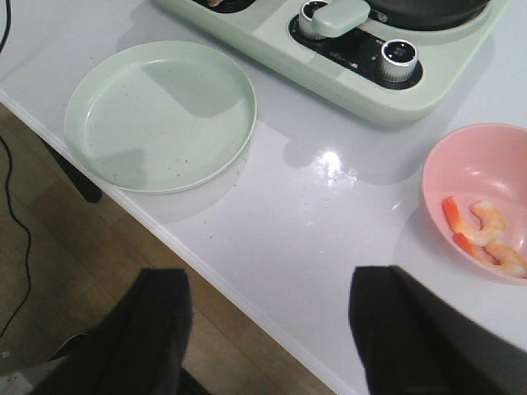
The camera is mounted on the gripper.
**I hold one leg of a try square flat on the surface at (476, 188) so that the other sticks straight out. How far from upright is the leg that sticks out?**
27°.

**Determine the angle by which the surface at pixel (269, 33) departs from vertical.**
86°.

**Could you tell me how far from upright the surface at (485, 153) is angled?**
28°.

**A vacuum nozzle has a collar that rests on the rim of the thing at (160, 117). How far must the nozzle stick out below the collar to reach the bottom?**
16 millimetres.

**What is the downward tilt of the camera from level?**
64°.

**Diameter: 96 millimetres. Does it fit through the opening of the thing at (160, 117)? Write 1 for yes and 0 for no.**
1

